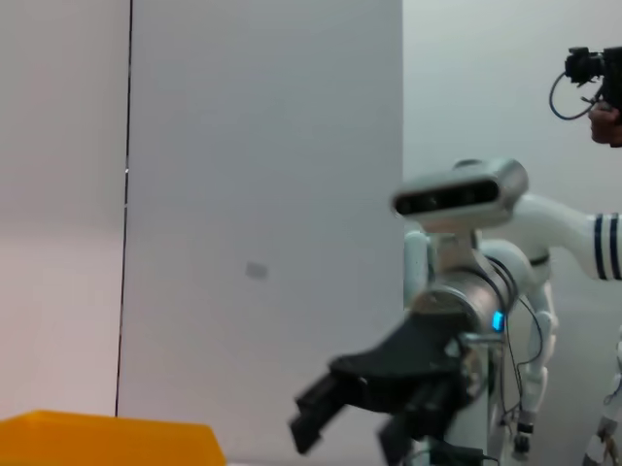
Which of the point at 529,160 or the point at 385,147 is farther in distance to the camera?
the point at 529,160

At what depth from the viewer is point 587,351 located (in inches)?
105.04

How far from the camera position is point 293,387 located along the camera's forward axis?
2.652ft

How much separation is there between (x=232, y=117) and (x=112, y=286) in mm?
294

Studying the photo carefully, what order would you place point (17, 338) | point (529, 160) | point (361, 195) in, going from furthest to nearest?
point (529, 160) → point (361, 195) → point (17, 338)

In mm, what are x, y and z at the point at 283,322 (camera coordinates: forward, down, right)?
(817, 121, -29)

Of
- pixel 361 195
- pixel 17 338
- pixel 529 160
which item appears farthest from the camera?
pixel 529 160

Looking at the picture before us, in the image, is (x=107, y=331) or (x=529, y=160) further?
(x=529, y=160)

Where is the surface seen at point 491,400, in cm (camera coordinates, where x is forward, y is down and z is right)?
(247.4, 68.5, 77.4)

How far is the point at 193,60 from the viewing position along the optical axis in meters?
0.87

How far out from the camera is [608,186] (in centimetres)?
273.4

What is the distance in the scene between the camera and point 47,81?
0.71m

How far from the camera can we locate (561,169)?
276.6cm

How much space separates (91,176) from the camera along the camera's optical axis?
2.589 ft

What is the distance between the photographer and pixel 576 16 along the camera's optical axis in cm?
286.3

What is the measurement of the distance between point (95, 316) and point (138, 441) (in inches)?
11.93

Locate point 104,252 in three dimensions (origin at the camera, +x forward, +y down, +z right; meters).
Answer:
(0.815, 0.024, -0.274)

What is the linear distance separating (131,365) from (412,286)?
5.566ft

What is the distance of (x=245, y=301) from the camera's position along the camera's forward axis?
0.83 metres

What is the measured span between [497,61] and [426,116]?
1.418 feet

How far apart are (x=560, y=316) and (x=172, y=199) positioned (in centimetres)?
231.7

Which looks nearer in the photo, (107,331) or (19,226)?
(19,226)

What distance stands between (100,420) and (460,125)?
8.469ft
